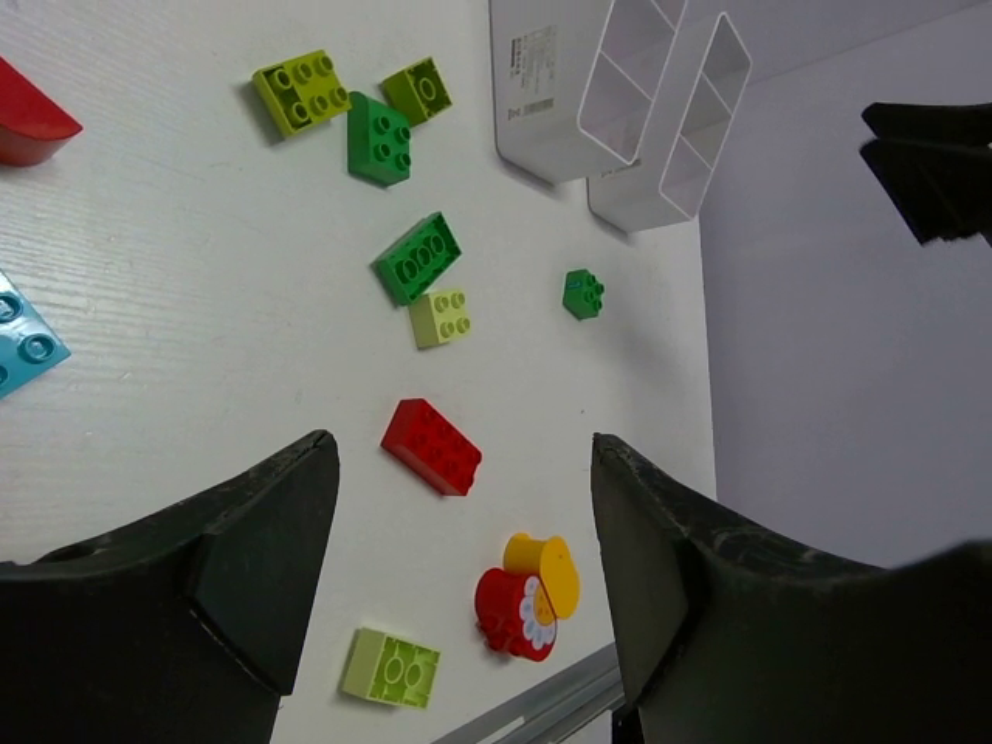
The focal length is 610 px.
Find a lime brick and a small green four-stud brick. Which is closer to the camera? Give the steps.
Lime brick: at (301, 92), depth ≈ 30.3 cm
Small green four-stud brick: at (583, 290), depth ≈ 52.3 cm
Comparison: 30.3 < 52.3
Closer: lime brick
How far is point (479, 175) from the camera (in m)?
0.447
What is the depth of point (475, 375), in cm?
42.4
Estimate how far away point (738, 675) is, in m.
0.063
